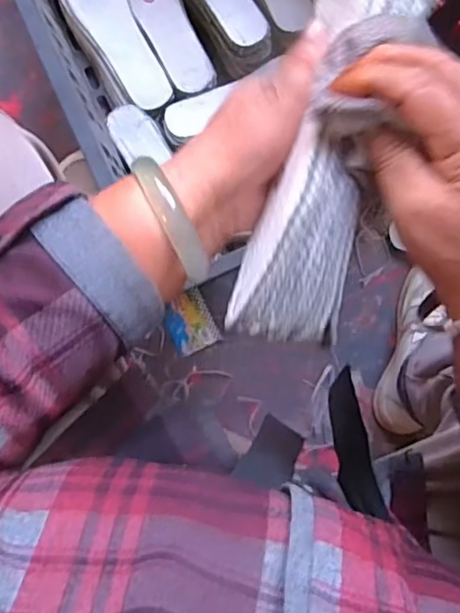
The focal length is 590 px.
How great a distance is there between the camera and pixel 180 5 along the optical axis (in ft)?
2.409

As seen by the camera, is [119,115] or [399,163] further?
[119,115]

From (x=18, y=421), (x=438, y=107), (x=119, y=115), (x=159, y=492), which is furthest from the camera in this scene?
(x=119, y=115)

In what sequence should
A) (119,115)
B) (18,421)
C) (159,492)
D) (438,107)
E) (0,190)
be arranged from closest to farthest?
(438,107)
(159,492)
(18,421)
(0,190)
(119,115)

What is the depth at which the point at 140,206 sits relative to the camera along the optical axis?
0.994 feet

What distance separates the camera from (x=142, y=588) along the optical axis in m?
0.223

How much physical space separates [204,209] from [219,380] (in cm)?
51.7

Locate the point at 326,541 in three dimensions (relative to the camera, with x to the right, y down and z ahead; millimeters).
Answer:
(41, 94, 255)

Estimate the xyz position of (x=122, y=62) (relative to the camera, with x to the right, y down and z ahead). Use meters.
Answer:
(-0.137, -0.314, 0.731)

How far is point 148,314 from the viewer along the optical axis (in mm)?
316

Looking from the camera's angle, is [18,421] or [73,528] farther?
[18,421]

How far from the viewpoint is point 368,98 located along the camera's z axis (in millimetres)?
254

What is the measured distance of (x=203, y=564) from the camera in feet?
0.781

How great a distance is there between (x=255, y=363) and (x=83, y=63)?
0.463 meters

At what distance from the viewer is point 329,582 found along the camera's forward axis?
24.1 centimetres

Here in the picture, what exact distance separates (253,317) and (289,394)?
0.552 metres

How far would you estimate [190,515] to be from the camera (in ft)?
0.844

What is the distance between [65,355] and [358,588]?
0.165 m

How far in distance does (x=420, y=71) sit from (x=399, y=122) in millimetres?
24

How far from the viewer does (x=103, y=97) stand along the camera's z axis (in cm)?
77.1

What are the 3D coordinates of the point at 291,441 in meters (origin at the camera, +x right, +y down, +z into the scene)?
(0.042, 0.085, 0.399)

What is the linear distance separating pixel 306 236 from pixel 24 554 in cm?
17.0
